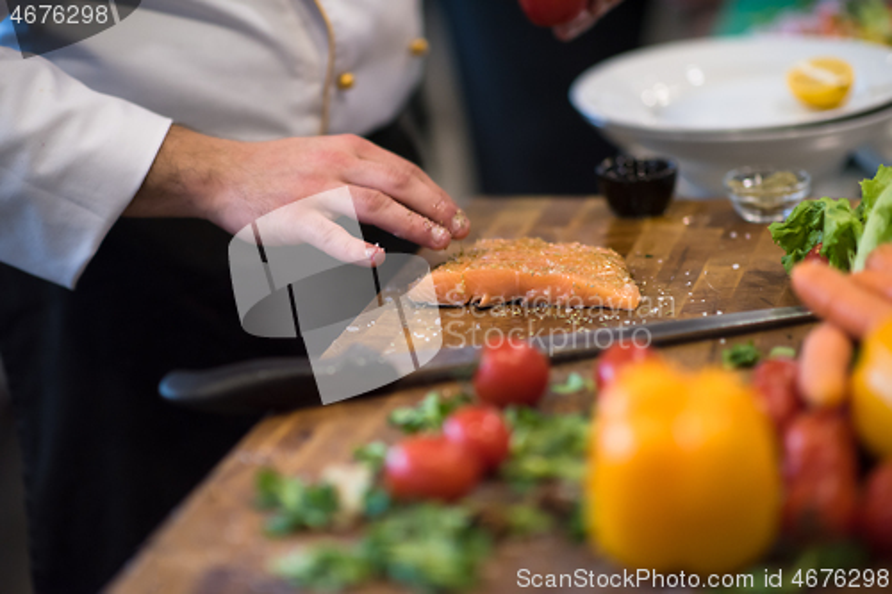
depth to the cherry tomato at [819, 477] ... 555 millimetres
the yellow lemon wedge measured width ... 52 millimetres
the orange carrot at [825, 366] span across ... 24 millimetres
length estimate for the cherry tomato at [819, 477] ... 59 millimetres
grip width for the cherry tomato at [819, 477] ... 34 millimetres
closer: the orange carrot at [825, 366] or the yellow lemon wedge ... the orange carrot
